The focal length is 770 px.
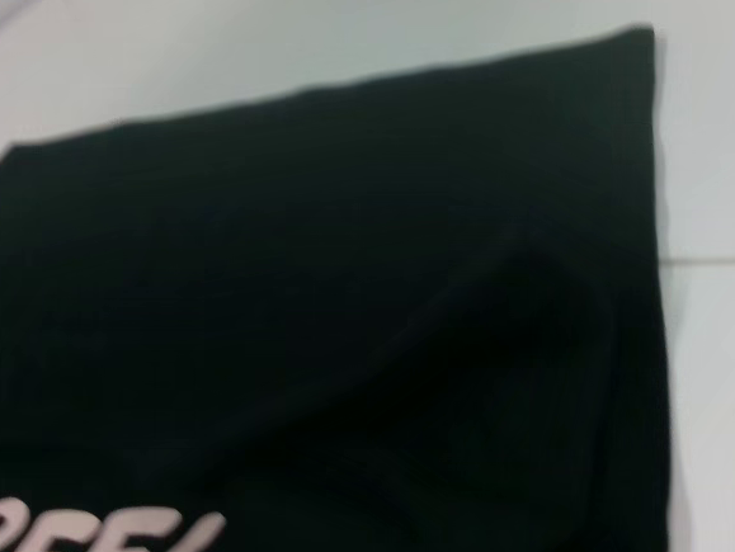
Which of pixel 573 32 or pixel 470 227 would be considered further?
pixel 573 32

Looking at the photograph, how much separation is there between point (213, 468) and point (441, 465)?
9.9cm

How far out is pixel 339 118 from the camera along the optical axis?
53.0 cm

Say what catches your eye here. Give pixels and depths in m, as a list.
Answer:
- lettering [88, 545]: 0.323 m

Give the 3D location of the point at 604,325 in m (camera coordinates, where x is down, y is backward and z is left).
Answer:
(0.021, -0.320, -0.099)

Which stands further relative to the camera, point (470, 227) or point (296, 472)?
point (470, 227)

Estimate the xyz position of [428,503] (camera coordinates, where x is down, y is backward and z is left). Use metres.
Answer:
(0.084, -0.287, -0.023)

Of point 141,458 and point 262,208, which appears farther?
point 262,208

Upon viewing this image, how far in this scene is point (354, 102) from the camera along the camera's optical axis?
0.540 m

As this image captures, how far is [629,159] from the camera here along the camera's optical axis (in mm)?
399

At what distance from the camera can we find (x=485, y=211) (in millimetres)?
402

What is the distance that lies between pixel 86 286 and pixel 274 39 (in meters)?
0.312

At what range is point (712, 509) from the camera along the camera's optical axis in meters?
0.256

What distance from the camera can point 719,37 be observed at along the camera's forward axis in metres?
0.461

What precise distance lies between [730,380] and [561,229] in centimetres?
11.2

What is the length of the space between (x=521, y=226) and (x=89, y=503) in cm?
23.5

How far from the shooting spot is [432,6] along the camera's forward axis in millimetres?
629

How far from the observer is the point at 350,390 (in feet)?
1.087
